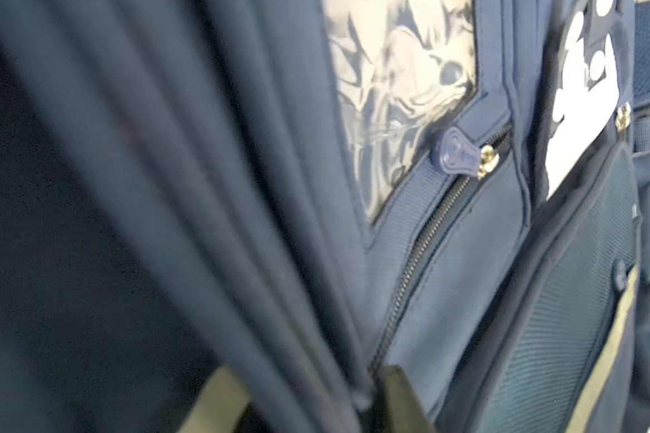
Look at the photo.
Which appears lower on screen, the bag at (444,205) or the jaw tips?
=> the jaw tips
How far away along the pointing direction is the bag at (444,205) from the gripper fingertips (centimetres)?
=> ~3.7 cm
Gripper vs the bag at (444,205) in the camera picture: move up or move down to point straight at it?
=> up
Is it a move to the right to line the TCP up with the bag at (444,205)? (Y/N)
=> Y
